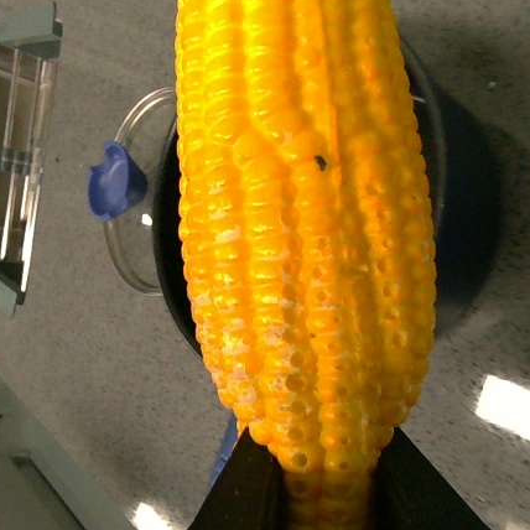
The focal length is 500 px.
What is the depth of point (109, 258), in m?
0.472
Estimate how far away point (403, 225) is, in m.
0.081
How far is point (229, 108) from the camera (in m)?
0.080
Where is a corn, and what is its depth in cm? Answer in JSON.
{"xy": [307, 228], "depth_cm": 7.6}
